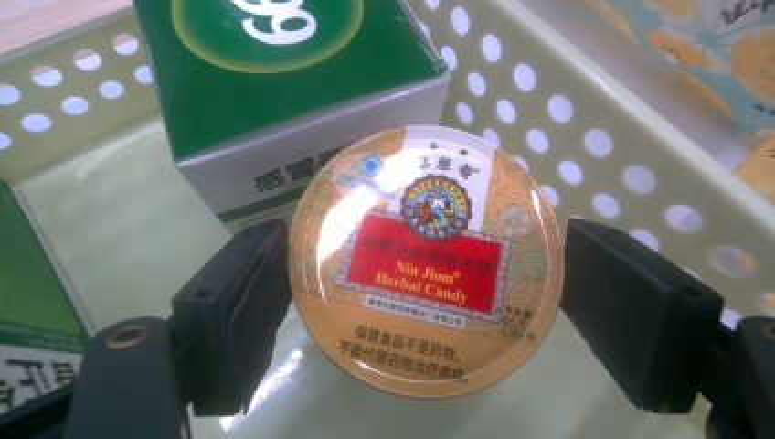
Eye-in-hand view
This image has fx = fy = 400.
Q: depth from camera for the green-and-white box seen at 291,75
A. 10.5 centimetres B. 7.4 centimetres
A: A
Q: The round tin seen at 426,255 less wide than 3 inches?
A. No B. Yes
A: B
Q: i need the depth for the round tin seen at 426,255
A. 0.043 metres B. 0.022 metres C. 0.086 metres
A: C
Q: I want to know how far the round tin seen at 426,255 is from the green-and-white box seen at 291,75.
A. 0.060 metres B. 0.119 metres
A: A
